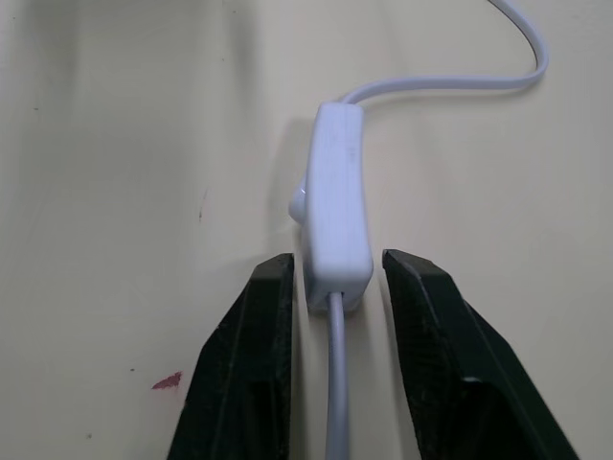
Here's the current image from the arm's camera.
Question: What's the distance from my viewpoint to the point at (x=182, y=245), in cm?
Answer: 11.9 cm

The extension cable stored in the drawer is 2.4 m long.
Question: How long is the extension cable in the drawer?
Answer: The extension cable in the drawer is 2.4 m long.

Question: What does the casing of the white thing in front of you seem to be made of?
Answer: It seems to be made of smooth plastic.

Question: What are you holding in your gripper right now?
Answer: Nothing, as far as I can see.

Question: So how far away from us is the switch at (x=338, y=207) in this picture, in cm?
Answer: 9.1 cm

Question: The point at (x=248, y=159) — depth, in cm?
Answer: 14.0 cm

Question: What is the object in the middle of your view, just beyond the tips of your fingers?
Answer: It looks like a white inline cord switch.

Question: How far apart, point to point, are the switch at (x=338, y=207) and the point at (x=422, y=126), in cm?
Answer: 8.5 cm

